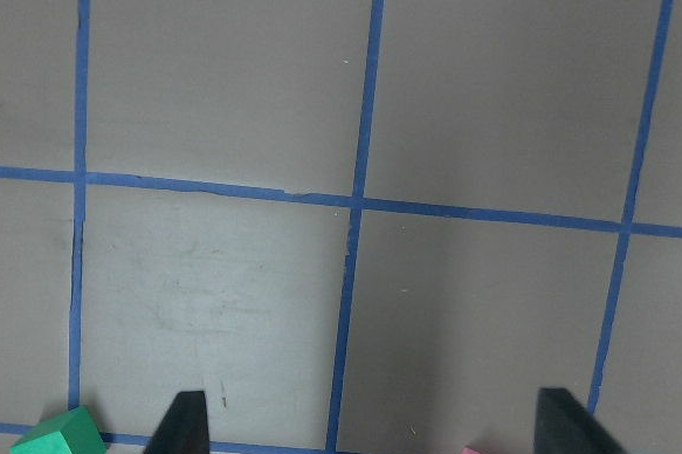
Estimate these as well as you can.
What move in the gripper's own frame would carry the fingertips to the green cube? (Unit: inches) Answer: Left: 9.7 inches / down: 6.7 inches / forward: 10.1 inches.
